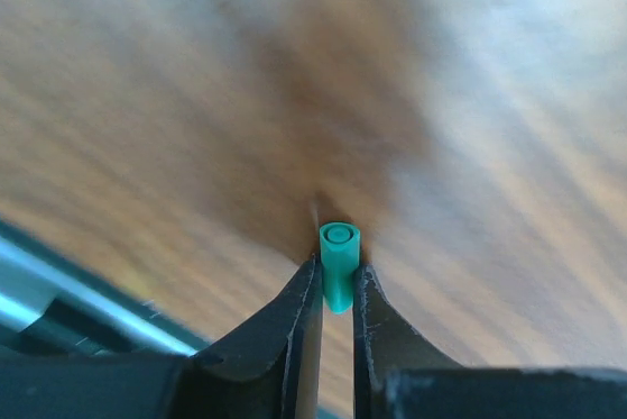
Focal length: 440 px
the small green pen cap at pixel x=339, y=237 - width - 0.01 metres
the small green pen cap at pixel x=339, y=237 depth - 0.14 metres
